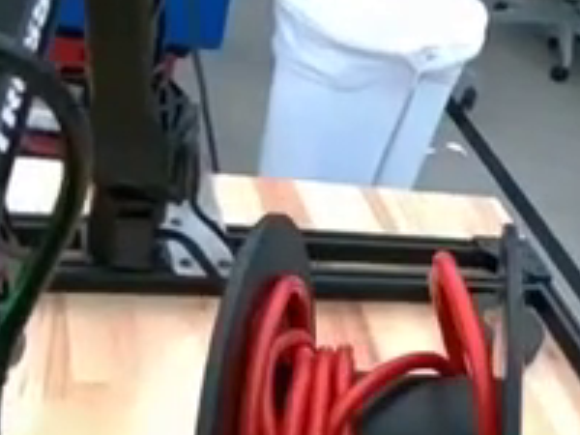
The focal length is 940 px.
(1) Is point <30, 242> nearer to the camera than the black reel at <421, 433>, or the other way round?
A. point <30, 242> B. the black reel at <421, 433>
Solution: B. the black reel at <421, 433>
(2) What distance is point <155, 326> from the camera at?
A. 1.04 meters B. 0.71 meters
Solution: B. 0.71 meters
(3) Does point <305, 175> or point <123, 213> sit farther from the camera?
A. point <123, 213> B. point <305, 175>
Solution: B. point <305, 175>
